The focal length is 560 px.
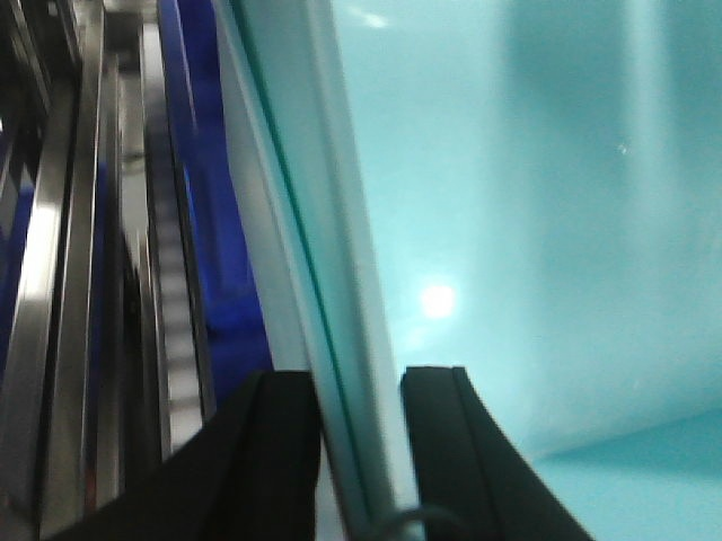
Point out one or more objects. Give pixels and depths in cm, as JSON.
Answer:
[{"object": "pale teal bin wall", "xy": [340, 337], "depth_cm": 9.2}]

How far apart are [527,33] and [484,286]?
100mm

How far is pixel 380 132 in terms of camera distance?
217mm

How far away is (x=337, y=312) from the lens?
0.304 ft

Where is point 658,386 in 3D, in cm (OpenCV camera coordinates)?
(13.3, 6.1, 24.3)

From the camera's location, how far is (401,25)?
0.210 meters

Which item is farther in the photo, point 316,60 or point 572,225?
point 572,225

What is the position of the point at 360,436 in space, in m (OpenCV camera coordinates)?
(0.002, 0.031, 0.088)

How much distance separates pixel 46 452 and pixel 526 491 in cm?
36.6

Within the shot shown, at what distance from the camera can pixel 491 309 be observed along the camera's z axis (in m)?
0.231

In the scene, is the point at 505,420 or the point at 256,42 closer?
the point at 256,42

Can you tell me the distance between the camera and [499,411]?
9.36 inches

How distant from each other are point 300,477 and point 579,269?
178 mm

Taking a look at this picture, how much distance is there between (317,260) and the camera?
0.331 feet

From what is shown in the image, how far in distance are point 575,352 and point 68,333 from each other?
34.8cm

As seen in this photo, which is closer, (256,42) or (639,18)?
(256,42)

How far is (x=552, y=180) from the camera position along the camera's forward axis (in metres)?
0.218

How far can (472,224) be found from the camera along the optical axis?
21.9cm
